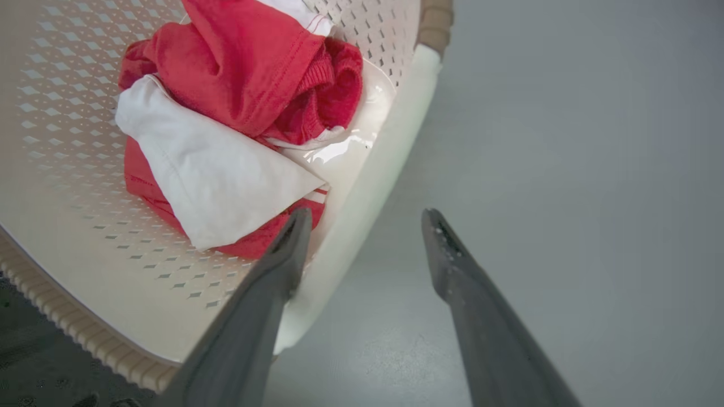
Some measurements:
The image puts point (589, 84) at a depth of 22.6 cm.
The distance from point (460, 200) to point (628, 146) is 14.2 cm.
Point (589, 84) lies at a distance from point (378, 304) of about 26.3 cm.
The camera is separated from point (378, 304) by 26.2 cm.
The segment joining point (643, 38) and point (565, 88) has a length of 7.4 cm.
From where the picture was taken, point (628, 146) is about 22.2 cm away.
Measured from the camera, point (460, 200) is 24.9 cm away.
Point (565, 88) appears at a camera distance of 22.9 cm.
